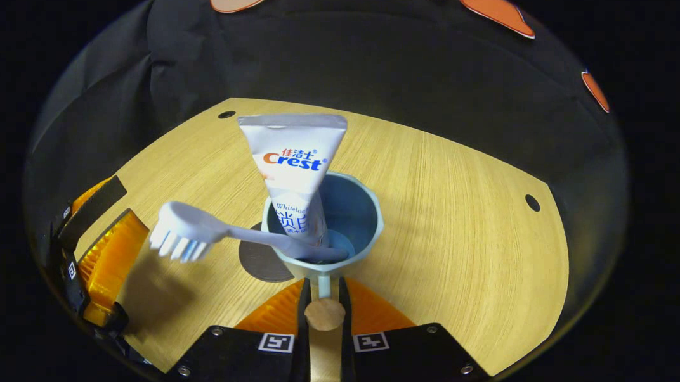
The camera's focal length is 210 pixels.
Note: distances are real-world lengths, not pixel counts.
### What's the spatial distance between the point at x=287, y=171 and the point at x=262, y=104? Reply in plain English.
The direct distance between the point at x=287, y=171 and the point at x=262, y=104 works out to 0.495 m.

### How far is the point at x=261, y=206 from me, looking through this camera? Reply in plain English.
The depth of the point at x=261, y=206 is 0.239 m.

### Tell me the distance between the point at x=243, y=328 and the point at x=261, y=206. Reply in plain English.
The real-world distance between the point at x=243, y=328 and the point at x=261, y=206 is approximately 0.186 m.

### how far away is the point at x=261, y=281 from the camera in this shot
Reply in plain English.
The depth of the point at x=261, y=281 is 0.173 m.

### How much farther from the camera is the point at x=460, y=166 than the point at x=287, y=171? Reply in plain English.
With the point at x=287, y=171 set to zero depth, the point at x=460, y=166 sits at 0.232 m.

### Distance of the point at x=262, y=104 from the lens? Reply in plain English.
By my estimate, the point at x=262, y=104 is 0.466 m from the camera.

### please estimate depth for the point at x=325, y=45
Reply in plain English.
In this image, the depth of the point at x=325, y=45 is roughly 0.335 m.

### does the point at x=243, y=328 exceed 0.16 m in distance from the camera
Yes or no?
No

